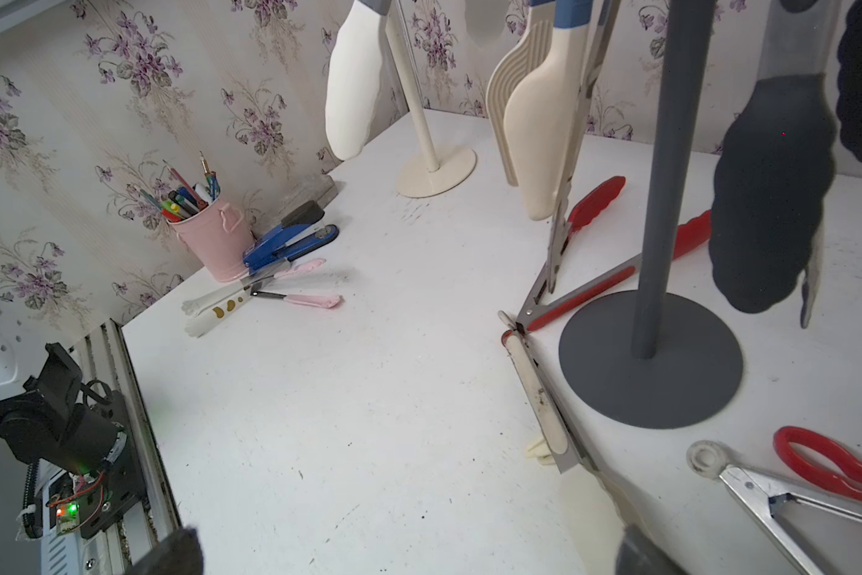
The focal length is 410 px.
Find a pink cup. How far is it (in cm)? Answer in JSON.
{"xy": [218, 235], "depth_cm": 63.3}
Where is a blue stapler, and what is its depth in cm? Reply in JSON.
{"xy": [270, 248], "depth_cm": 64.8}
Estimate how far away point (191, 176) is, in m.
0.734
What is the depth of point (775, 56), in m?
0.140
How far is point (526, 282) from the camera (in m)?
0.470
